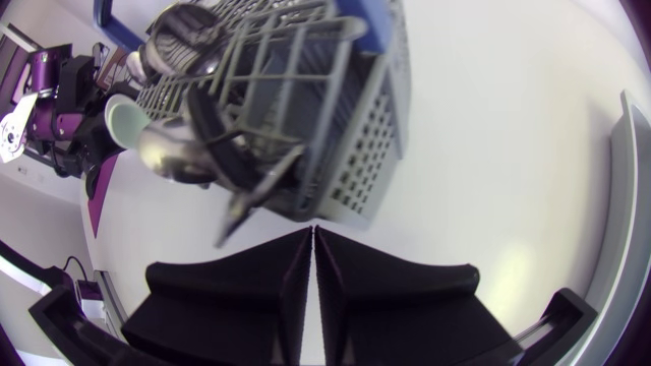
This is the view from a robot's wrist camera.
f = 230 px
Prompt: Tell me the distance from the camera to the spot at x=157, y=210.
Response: 11.4in.

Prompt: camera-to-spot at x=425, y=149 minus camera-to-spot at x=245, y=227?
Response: -1.7in.

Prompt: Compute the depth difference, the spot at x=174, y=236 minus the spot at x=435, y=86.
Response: 2.9in.

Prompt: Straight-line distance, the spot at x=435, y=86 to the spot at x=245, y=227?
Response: 8.9in.

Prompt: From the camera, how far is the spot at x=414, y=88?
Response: 7.6in.

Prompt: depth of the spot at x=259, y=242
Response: 8.1in.

